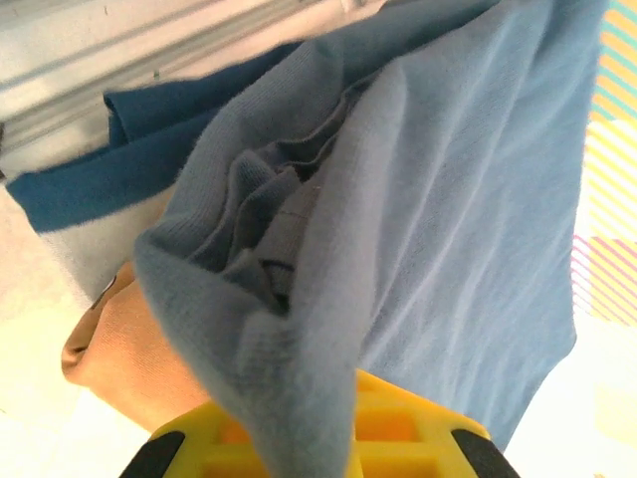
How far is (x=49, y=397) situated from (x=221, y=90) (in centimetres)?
13.2

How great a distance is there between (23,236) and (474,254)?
17.4cm

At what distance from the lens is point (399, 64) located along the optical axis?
0.12m

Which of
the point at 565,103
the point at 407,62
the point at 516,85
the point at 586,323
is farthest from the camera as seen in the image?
the point at 586,323

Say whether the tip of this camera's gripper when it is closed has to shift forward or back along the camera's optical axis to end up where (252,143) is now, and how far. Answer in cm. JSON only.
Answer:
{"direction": "forward", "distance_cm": 3.7}

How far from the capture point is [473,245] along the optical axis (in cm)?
17.2

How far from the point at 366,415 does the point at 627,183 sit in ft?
0.88

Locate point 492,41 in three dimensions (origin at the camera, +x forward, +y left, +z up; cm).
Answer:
(13.7, -6.4, 7.0)

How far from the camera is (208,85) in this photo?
0.15 metres

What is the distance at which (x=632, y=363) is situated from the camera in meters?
0.33

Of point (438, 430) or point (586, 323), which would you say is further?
point (586, 323)

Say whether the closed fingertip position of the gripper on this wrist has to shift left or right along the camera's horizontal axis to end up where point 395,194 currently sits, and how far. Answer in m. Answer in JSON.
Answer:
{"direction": "right", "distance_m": 0.025}

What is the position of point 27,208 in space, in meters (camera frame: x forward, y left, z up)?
(0.117, 0.086, 0.010)

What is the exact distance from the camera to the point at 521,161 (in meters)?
0.18

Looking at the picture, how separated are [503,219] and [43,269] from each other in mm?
191

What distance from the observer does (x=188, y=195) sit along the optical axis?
113 millimetres

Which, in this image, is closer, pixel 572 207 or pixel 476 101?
pixel 476 101

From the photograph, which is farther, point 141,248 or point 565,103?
point 565,103

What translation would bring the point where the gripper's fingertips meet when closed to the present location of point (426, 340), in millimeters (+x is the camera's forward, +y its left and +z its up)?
(69, -46, -6)

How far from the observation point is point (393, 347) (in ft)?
0.49

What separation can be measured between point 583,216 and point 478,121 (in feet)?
0.62

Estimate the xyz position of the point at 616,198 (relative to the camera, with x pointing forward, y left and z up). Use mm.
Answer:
(256, -201, 28)

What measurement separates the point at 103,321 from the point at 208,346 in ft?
0.16

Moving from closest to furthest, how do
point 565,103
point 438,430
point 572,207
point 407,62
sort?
1. point 438,430
2. point 407,62
3. point 565,103
4. point 572,207

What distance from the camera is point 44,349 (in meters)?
0.14

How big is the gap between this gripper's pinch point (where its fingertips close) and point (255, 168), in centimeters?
6.6

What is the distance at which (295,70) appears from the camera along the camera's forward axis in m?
0.14
